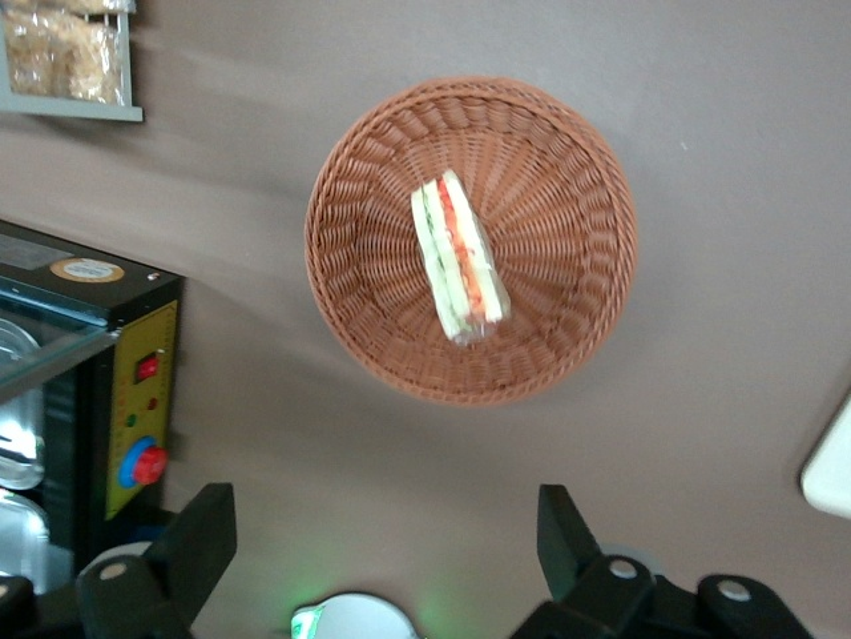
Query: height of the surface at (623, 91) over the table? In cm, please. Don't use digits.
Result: Zero centimetres.
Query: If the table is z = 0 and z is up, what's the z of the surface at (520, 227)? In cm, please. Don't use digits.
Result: Two centimetres.
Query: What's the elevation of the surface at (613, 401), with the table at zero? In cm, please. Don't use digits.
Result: Zero centimetres.
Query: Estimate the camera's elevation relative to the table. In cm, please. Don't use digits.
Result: Fifty-one centimetres.
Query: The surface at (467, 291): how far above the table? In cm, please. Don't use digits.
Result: Eleven centimetres.
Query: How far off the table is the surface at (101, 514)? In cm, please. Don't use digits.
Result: Twelve centimetres.
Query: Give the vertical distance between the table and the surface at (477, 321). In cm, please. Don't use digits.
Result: Thirteen centimetres.
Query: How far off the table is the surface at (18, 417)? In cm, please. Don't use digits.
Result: Twelve centimetres.
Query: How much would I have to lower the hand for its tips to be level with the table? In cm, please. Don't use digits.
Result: Thirty-seven centimetres.
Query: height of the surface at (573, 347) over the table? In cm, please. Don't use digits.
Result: Five centimetres.
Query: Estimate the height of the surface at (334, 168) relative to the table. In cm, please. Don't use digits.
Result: Six centimetres.
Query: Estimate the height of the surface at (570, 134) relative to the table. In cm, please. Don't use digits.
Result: Six centimetres.
